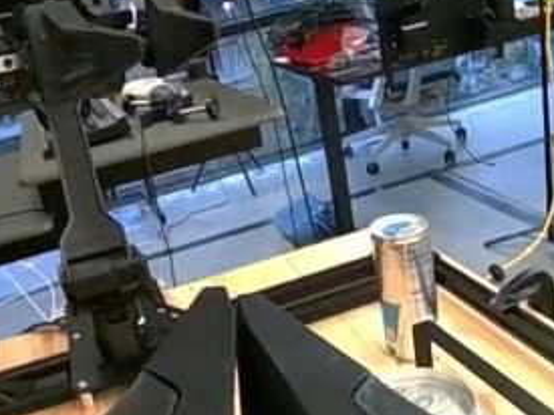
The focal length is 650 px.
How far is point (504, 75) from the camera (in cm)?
405.1
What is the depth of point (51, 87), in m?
0.404
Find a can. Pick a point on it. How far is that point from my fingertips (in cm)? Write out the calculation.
Where the fingertips would meet: at (249, 315), depth ≈ 10.9 cm
Can: at (399, 230), depth ≈ 60.7 cm
Ahead = object depth - fingertip depth = 60.7 - 10.9 = 49.8 cm
Right of the fingertips ≈ 18.8 cm
Down from the fingertips ≈ 0.6 cm
Straight-line distance = √(ahead² + right² + down²) = √(49.8² + 18.8² + 0.6²) = 53.2 cm
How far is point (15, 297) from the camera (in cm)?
292.9
